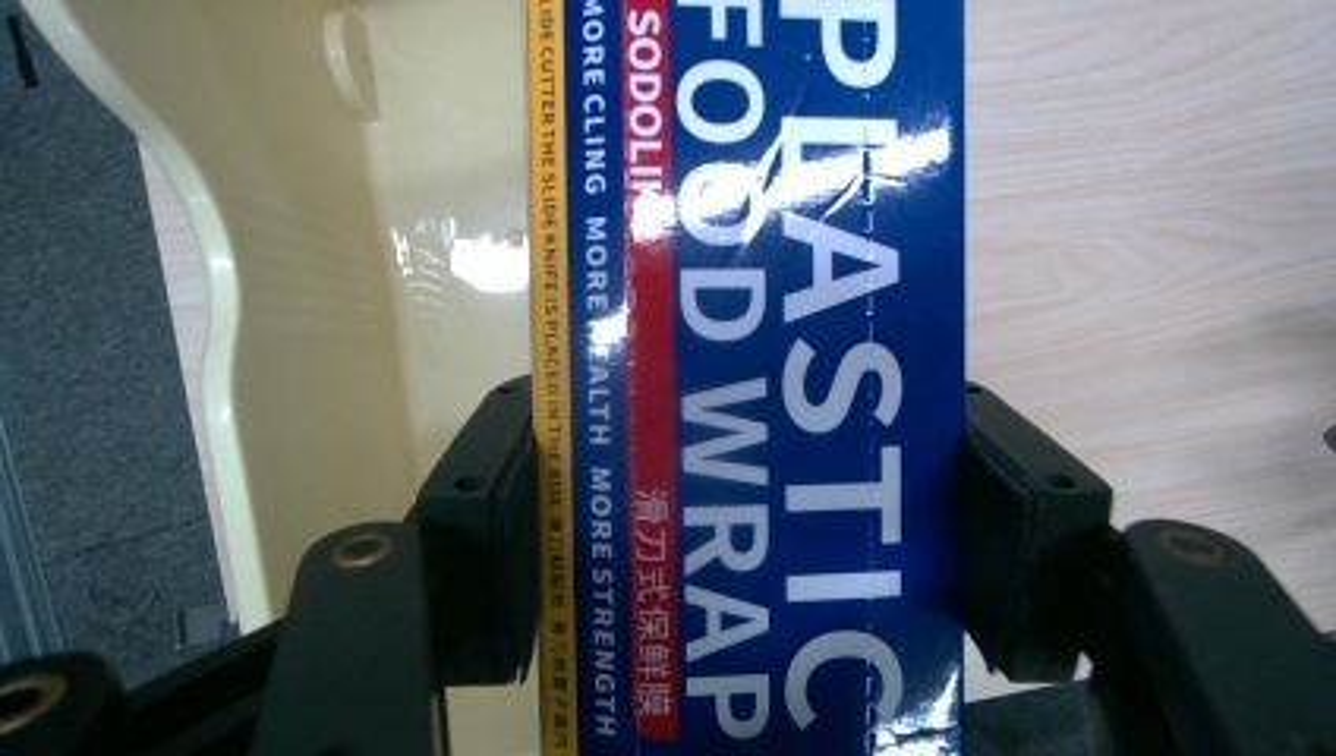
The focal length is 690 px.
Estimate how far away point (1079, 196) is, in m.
0.393
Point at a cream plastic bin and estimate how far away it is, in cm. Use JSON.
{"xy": [326, 114], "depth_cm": 31.4}
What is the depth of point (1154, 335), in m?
0.402
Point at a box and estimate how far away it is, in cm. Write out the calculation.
Position in the image: (748, 121)
Edges: (537, 378), (962, 378)
Apparent size = 962 - 537 = 425 px
True size ≈ 5.1 cm
Distance = focal length × true size / apparent size = 690 × 5.1 / 425 = 8.3 cm
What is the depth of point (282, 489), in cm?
22.8
